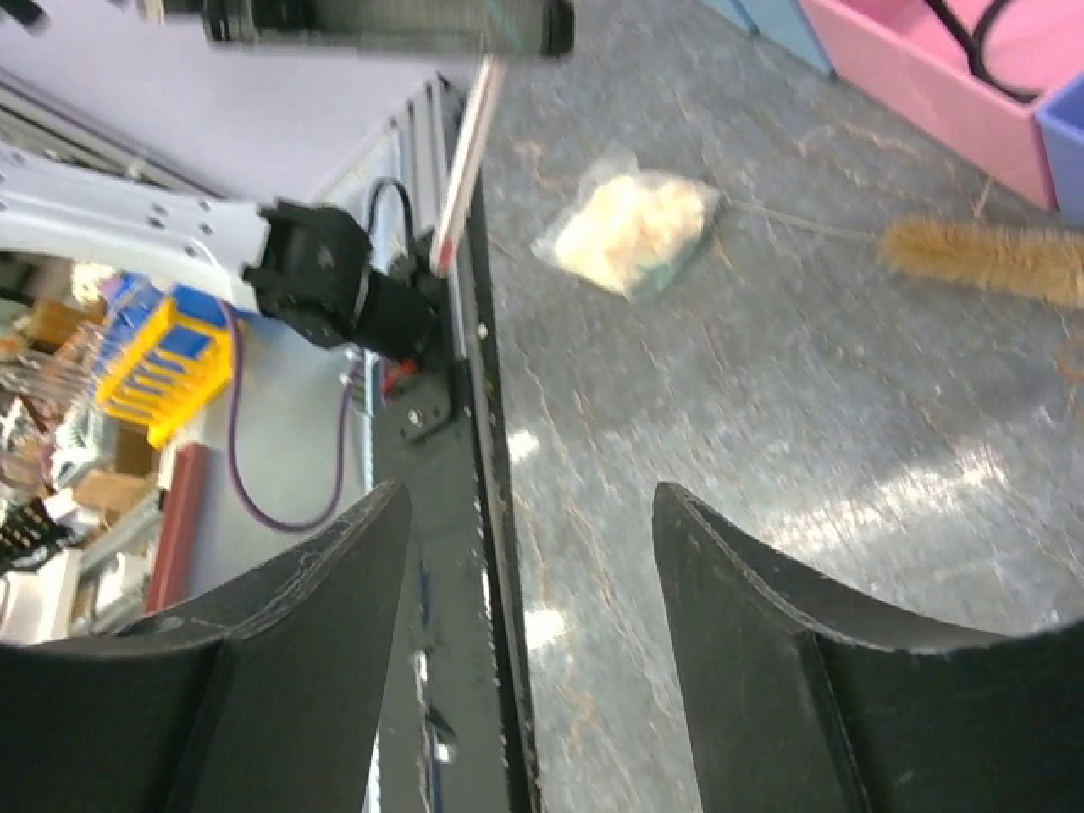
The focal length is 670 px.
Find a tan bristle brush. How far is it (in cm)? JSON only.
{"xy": [1034, 263], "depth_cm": 25.6}
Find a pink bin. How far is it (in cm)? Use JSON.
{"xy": [886, 46], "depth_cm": 27.9}
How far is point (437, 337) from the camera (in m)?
0.531
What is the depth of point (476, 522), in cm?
45.2
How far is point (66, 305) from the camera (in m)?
3.829
